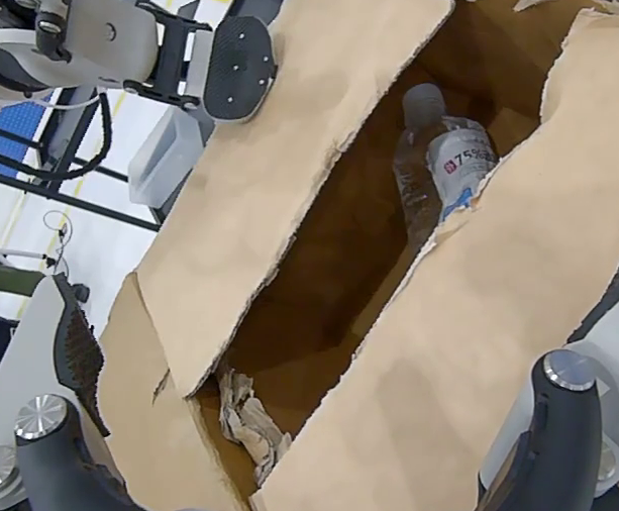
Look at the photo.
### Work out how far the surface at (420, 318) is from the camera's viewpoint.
about 163 mm

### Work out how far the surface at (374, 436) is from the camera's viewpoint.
about 167 mm

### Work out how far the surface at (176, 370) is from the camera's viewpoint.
about 265 mm

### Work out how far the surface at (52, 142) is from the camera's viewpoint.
about 1181 mm

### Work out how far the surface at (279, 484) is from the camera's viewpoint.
about 194 mm

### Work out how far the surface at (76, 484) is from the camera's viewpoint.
about 72 mm

